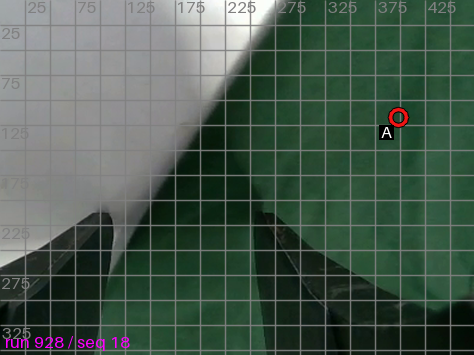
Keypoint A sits 7.3 cm from the gripper's fingertips.
